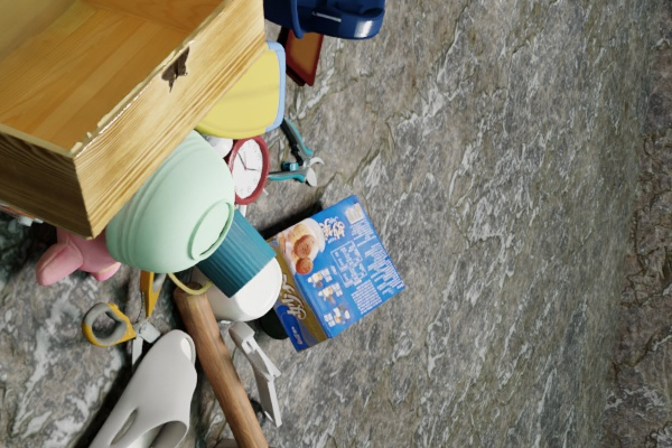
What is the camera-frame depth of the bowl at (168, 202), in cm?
100.7
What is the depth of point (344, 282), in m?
1.38
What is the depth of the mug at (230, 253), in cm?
121.1
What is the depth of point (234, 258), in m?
1.33
